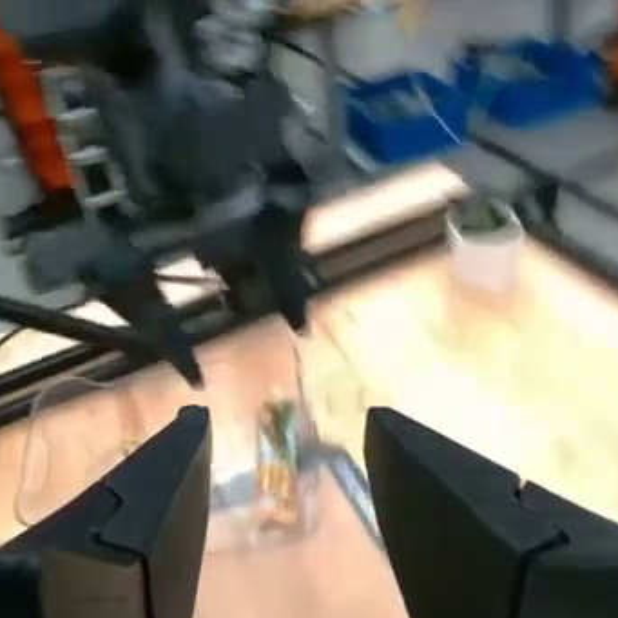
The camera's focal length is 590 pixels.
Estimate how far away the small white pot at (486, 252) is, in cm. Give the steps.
Physical span ≈ 7.3 cm
Opposite edges: (453, 253), (521, 245)
Span in the image = √((521 − 453)² + (253 − 245)²) = 68 px
Distance = focal length × physical span ÷ span in the image = 590 × 7.3 ÷ 68 = 63.3 cm
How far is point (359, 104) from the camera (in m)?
2.71
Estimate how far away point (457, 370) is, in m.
0.61
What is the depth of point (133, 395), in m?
0.69
